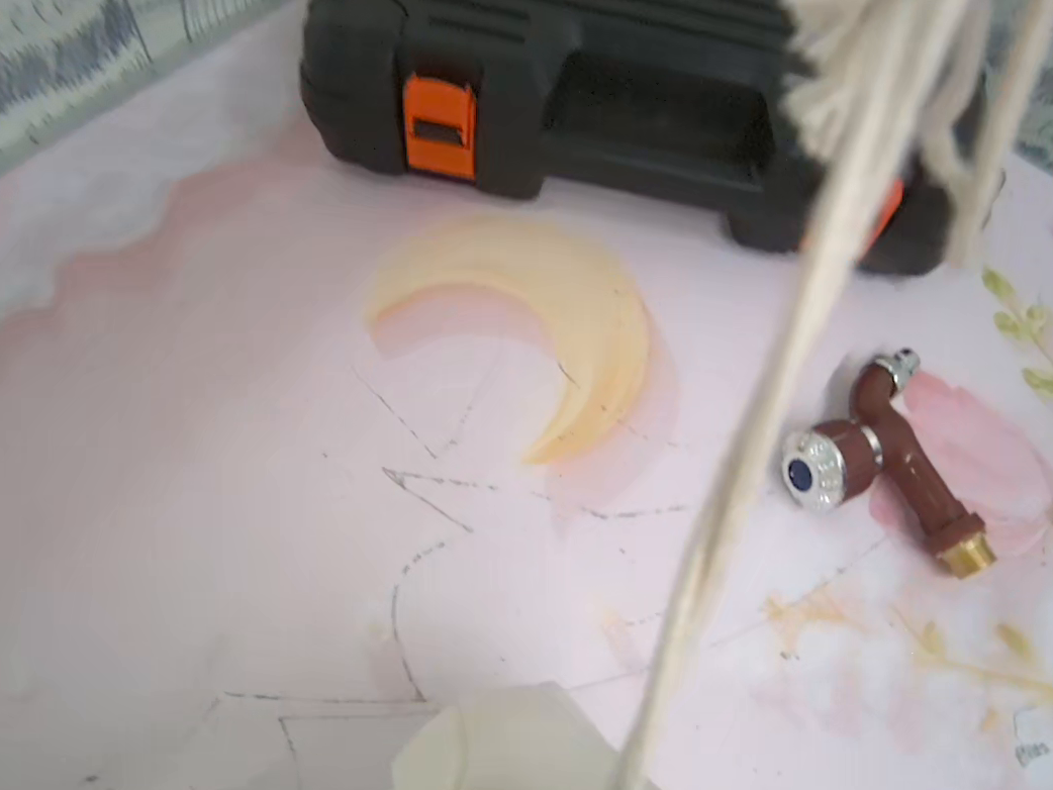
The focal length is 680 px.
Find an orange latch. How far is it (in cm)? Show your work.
Location: (440, 105)
Edges: (439, 80), (439, 173)
Size in pixels = 173 − 80 = 93 px
Real size ≈ 4.5 cm
Distance from the camera = focal length × real size / size in pixels = 680 × 4.5 / 93 = 32.9 cm
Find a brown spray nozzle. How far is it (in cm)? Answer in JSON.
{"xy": [837, 455], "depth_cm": 31.3}
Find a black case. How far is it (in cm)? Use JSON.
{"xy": [620, 60], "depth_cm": 35.6}
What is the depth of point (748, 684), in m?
0.30
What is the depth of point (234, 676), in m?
0.28
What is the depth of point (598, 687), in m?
0.29
